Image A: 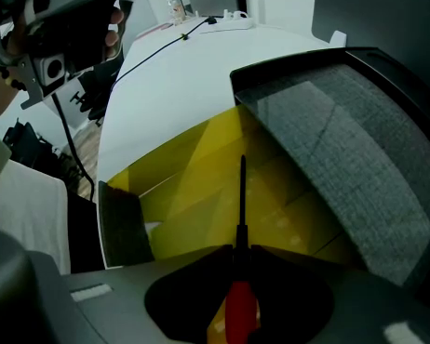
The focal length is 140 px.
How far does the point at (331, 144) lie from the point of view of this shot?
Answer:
around 6.8 centimetres
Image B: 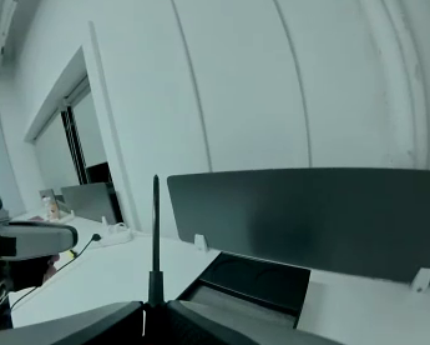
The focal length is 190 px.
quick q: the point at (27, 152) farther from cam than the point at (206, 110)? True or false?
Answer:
true
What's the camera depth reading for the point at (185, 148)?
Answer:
around 67.9 centimetres
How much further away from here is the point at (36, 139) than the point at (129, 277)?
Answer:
around 132.9 centimetres
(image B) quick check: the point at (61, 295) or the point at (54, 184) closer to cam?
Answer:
the point at (61, 295)
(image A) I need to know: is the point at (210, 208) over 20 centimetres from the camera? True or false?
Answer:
false
